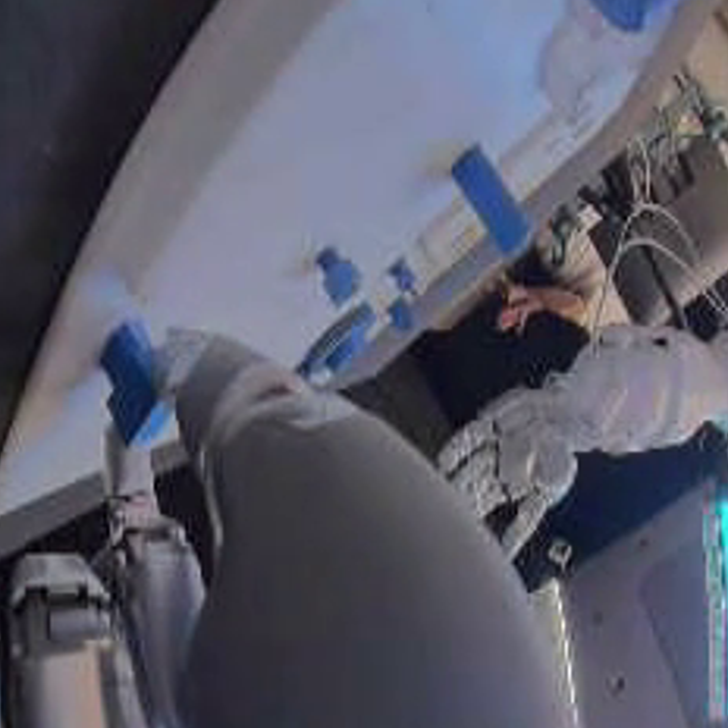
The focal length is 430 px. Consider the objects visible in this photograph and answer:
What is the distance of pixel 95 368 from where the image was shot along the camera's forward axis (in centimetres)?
11.3

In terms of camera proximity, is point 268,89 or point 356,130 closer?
point 268,89

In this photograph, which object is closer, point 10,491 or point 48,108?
point 48,108

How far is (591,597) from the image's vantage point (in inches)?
101.19

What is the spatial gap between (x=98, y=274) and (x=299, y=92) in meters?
0.054

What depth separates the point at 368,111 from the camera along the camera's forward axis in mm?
99

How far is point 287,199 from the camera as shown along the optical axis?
4.07 inches

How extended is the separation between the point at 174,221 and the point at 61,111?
0.091 ft

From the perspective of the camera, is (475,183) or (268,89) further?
(475,183)

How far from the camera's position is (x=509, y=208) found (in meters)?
0.165

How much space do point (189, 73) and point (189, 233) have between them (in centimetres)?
2.6

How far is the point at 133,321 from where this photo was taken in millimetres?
110

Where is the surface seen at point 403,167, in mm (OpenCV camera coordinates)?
(14, -51, 139)

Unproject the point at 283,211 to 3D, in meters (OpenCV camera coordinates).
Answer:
(-0.019, -0.032, 0.107)

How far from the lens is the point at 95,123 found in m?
0.067

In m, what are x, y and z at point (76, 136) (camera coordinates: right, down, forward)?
(-0.049, -0.038, 0.065)

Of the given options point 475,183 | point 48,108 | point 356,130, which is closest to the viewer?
point 48,108

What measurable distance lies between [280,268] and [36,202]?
76 millimetres

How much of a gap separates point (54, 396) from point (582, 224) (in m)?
1.585

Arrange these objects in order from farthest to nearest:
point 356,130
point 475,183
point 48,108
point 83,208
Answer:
point 475,183 → point 356,130 → point 83,208 → point 48,108

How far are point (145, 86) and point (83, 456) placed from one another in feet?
0.447

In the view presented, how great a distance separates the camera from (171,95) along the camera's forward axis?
73 mm

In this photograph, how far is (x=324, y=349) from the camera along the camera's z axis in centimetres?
29.5
